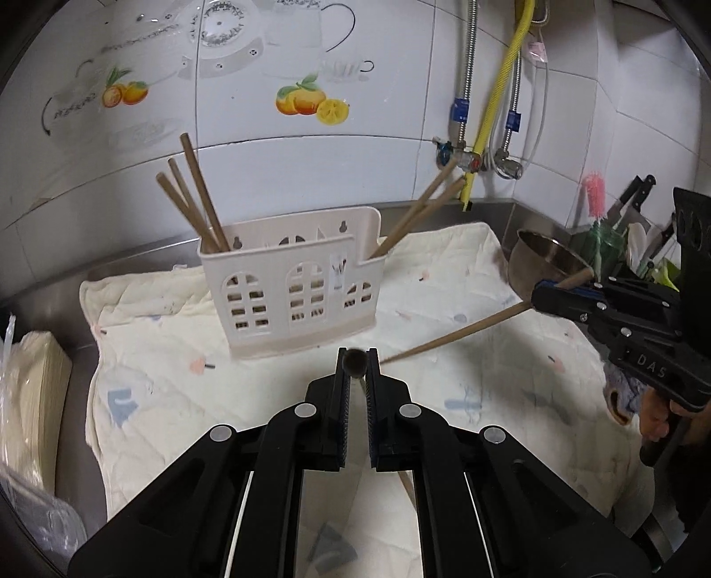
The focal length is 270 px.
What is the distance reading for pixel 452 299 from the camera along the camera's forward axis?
41.9 cm

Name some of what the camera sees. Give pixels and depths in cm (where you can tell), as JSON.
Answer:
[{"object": "pale quilted cloth", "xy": [445, 378], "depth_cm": 29.5}, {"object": "steel tabletop", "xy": [80, 360]}, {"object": "cream utensil holder", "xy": [293, 289], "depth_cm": 26.5}]

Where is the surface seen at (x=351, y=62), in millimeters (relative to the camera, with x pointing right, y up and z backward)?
(-8, 295, -269)

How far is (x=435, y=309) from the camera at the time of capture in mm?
396

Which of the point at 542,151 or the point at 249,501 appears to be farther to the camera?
the point at 542,151

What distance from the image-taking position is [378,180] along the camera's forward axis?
0.400 metres

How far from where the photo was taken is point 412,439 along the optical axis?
0.071 meters

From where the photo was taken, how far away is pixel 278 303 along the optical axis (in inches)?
10.51

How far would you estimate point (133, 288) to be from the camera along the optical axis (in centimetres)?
25.4

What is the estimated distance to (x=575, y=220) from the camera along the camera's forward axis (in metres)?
0.463

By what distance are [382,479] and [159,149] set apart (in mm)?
420

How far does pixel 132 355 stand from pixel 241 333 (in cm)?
16.6

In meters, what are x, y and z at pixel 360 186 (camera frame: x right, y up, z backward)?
(0.003, 0.150, -0.392)

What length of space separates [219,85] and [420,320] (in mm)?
402

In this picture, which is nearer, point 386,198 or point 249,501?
point 249,501

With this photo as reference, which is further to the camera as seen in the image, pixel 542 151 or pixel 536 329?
pixel 542 151

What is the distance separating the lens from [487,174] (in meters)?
0.496

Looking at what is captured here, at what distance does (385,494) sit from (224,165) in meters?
0.391
